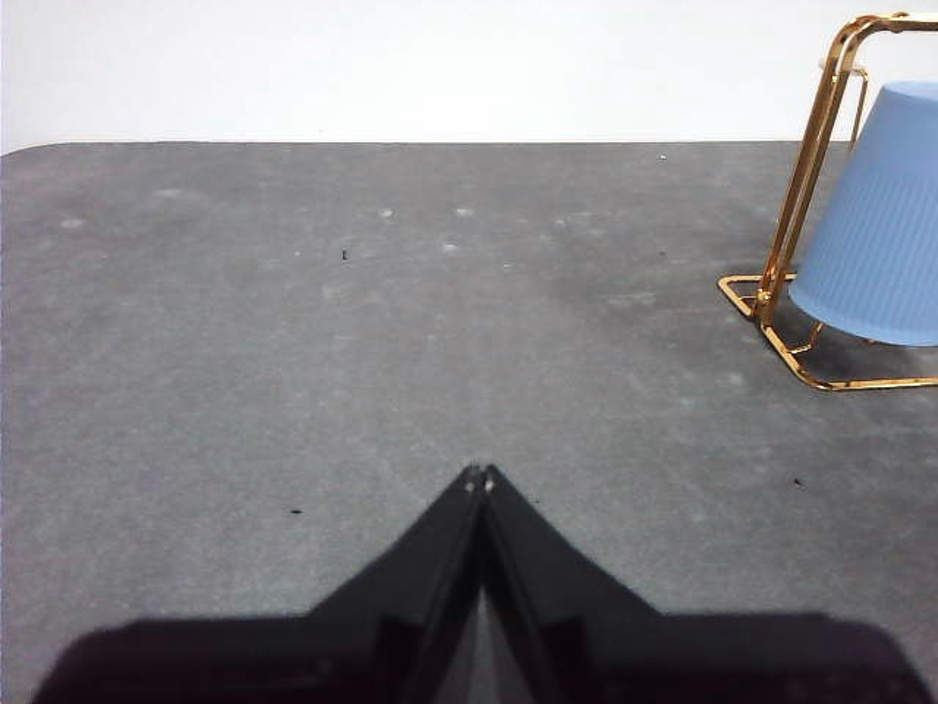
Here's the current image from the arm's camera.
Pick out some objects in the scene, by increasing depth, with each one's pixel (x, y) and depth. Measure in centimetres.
1. light blue lampshade: [869, 269]; 30.9 cm
2. gold metal wire stand: [756, 297]; 41.3 cm

